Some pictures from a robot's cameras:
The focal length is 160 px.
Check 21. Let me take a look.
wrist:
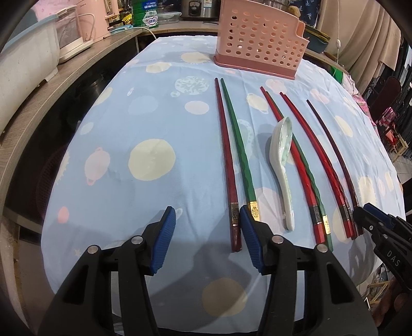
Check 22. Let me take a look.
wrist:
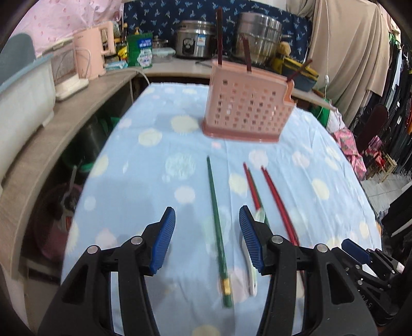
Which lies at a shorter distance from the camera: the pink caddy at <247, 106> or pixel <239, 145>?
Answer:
the pink caddy at <247, 106>
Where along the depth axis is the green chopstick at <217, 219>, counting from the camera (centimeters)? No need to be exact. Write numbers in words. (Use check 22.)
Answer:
twenty-one centimetres
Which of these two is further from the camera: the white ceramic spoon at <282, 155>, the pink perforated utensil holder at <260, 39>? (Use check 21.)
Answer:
the pink perforated utensil holder
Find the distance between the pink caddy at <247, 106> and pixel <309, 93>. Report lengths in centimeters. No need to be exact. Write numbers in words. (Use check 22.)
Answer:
seventy-nine centimetres
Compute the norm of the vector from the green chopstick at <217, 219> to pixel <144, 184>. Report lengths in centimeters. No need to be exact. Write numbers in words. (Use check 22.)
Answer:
twelve centimetres
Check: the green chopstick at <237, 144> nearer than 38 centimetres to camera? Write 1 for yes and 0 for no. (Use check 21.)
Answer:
1
